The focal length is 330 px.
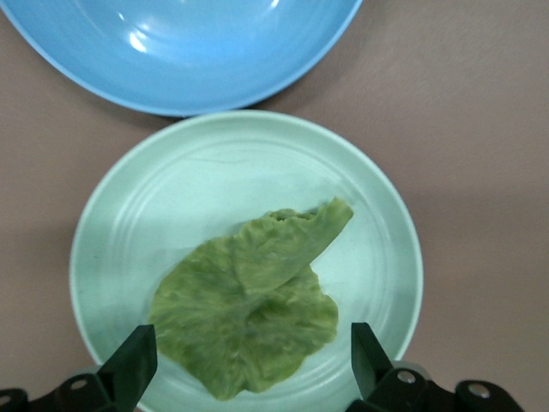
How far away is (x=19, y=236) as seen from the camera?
21.9 centimetres

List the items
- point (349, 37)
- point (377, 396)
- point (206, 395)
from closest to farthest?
1. point (377, 396)
2. point (349, 37)
3. point (206, 395)

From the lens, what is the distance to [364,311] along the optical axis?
0.219m

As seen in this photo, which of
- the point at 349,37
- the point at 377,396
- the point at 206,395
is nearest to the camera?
the point at 377,396

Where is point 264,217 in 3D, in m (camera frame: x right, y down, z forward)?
(-0.007, 0.006, 0.205)

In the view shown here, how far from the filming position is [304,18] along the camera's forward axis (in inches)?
7.54

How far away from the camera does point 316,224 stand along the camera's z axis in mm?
198

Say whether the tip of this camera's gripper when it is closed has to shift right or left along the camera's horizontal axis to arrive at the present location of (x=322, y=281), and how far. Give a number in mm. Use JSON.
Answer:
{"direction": "right", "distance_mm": 41}

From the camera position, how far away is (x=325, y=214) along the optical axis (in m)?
0.198

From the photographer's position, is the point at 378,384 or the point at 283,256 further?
the point at 283,256

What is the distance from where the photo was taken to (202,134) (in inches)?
7.63

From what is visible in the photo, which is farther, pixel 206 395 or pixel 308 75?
pixel 206 395

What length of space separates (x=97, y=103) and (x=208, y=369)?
182 mm

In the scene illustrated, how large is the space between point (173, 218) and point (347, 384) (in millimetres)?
159

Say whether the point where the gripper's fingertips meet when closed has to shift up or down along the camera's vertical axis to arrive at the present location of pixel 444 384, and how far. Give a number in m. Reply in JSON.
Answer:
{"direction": "down", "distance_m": 0.069}

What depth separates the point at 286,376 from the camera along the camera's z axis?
21.6cm

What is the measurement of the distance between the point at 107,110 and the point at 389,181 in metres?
0.178

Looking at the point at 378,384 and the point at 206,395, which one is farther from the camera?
the point at 206,395

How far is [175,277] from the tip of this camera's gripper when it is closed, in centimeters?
7.3

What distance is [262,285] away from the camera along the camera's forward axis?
20.4 cm

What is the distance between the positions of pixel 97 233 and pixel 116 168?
0.043 m

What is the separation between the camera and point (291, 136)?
7.69 inches

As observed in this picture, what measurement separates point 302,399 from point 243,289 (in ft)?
0.296

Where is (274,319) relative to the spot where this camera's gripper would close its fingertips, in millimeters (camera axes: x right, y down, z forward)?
(9, 12, 48)

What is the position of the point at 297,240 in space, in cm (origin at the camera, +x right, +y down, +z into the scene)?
(1.2, 2.0, 19.9)

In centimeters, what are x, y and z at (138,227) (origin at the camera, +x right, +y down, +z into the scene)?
(-8.9, 1.3, 21.3)

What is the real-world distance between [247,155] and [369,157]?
0.077 metres
